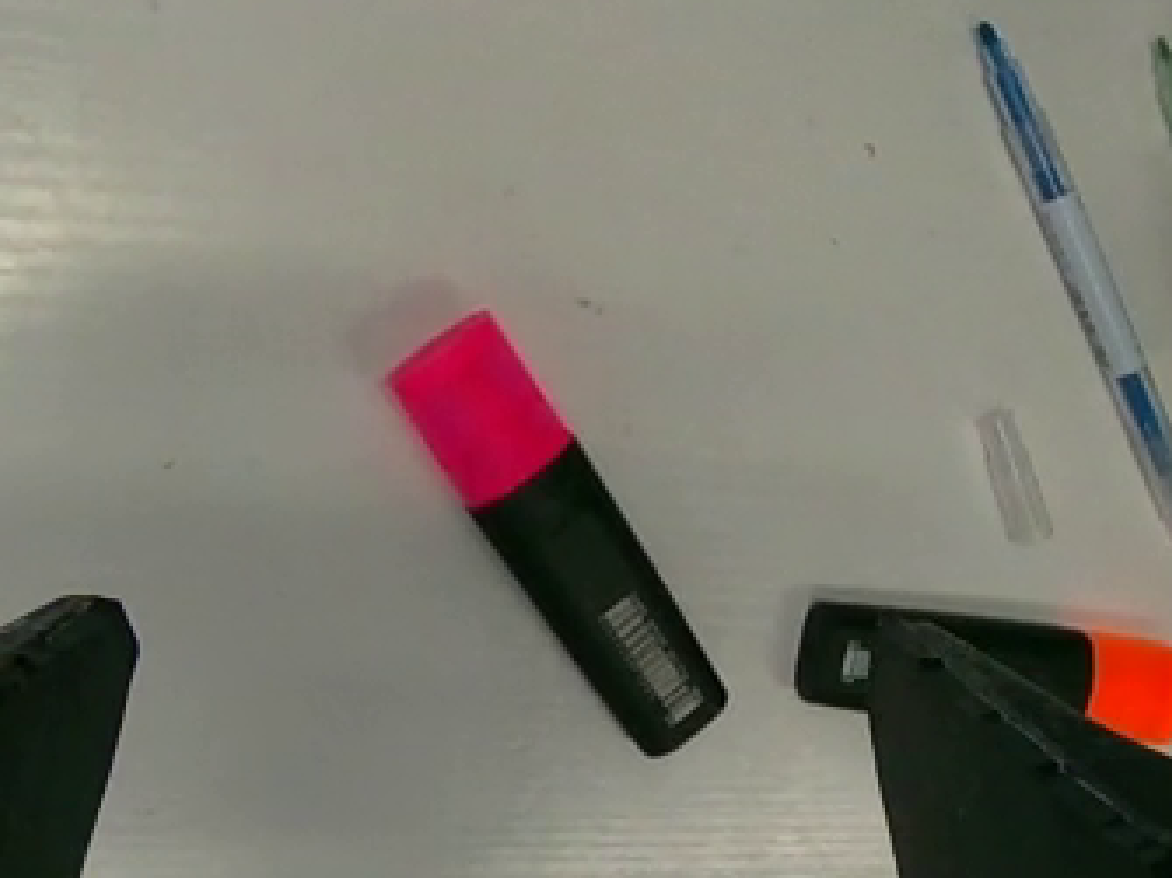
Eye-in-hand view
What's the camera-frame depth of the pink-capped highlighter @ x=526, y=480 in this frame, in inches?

11

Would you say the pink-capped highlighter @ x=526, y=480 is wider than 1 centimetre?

Yep.

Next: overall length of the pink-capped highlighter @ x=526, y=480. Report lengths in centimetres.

10

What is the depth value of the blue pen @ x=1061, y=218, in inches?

13

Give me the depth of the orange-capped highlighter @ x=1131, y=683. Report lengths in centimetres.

34

